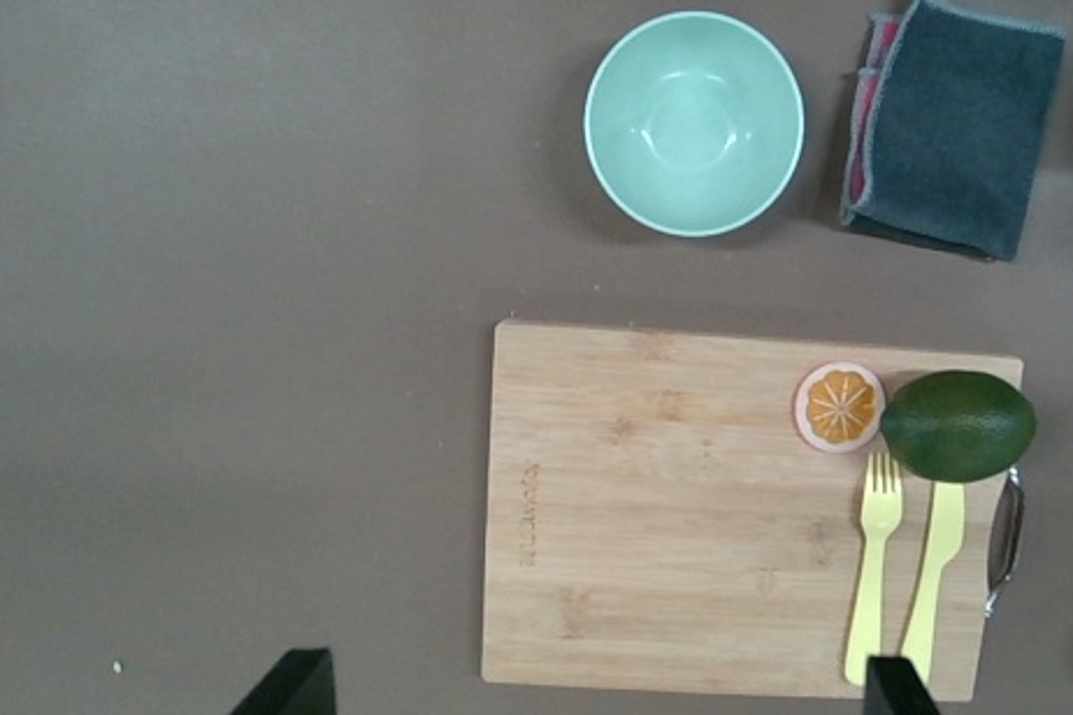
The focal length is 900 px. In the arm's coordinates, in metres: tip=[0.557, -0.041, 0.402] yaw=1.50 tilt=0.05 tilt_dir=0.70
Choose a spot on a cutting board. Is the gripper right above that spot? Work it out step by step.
Cutting board: pixel (674, 542)
Spot straight below the gripper: (621, 350)
Offset right in the picture ≈ 0.032 m
Offset up in the picture ≈ -0.125 m
Picture right, in the arm's axes = (cos(yaw), sin(yaw)) = (cos(1.50), sin(1.50)) = (0.071, 0.997)
Picture up, in the arm's axes = (-sin(yaw), cos(yaw)) = (-0.997, 0.071)
Move = offset right × picture right + offset up × picture up = 0.032 × (0.071, 0.997) + (-0.125) × (-0.997, 0.071) = (0.127, 0.023) m
Goal = tip + move = (0.557, -0.041) + (0.127, 0.023) = (0.684, -0.018) m
Length of the move = √(0.127² + 0.023²) = 0.129 m
Lined up (within 0.02 m)? 0.129 ≥ 0.02, so no
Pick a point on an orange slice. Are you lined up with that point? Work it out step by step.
Orange slice: pixel (839, 398)
Spot straight below the gripper: (621, 350)
Offset right in the picture ≈ 0.135 m
Offset up in the picture ≈ -0.032 m
Picture right, in the arm's axes = (cos(yaw), sin(yaw)) = (cos(1.50), sin(1.50)) = (0.071, 0.997)
Picture up, in the arm's axes = (-sin(yaw), cos(yaw)) = (-0.997, 0.071)
Move = offset right × picture right + offset up × picture up = 0.135 × (0.071, 0.997) + (-0.032) × (-0.997, 0.071) = (0.041, 0.132) m
Goal = tip + move = (0.557, -0.041) + (0.041, 0.132) = (0.598, 0.091) m
Length of the move = √(0.041² + 0.132²) = 0.138 m
Lined up (within 0.02 m)? 0.138 ≥ 0.02, so no
